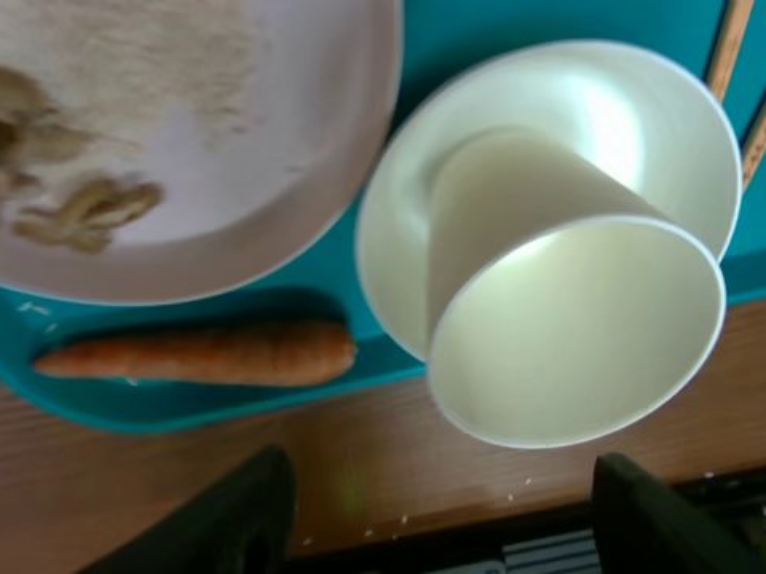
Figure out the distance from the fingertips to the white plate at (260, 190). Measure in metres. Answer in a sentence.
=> From the fingertips, the distance to the white plate at (260, 190) comes to 0.131 m.
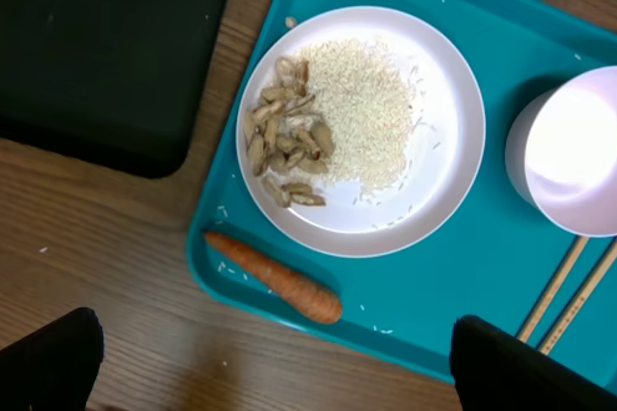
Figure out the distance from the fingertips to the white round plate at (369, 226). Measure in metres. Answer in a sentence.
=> From the fingertips, the distance to the white round plate at (369, 226) comes to 0.247 m.
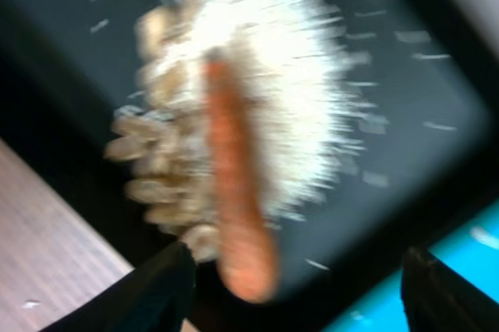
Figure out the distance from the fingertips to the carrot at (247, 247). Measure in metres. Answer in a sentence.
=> From the fingertips, the distance to the carrot at (247, 247) comes to 0.081 m.
